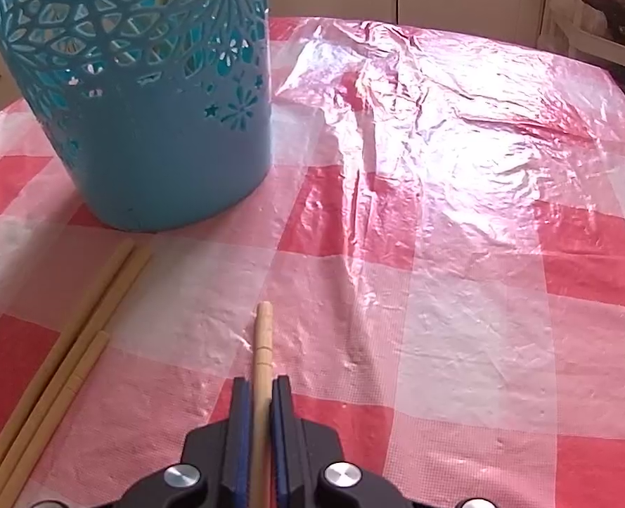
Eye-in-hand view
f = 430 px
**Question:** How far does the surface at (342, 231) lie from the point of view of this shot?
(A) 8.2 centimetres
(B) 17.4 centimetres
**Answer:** B

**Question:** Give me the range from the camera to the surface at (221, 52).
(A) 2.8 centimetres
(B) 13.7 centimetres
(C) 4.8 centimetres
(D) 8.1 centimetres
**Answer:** B

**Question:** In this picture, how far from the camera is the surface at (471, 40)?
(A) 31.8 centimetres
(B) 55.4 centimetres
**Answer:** A

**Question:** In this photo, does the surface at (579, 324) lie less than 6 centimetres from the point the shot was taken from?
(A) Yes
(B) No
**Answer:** B

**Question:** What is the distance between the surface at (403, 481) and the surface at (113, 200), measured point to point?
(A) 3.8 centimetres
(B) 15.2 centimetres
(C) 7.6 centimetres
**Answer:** B

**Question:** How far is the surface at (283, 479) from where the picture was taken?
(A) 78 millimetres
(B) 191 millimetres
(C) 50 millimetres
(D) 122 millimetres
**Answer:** A

